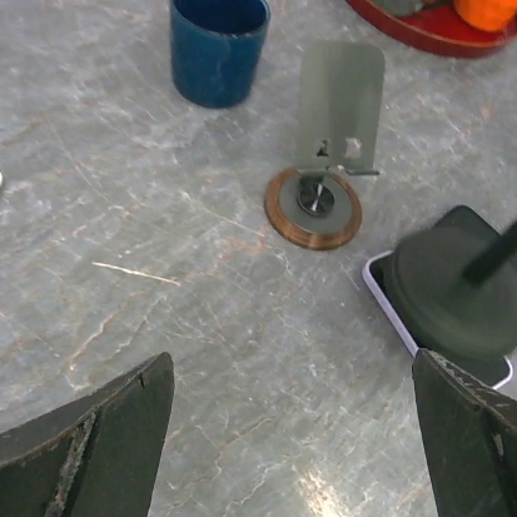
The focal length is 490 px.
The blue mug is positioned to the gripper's left.
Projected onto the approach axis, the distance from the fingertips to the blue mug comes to 14.4 inches.
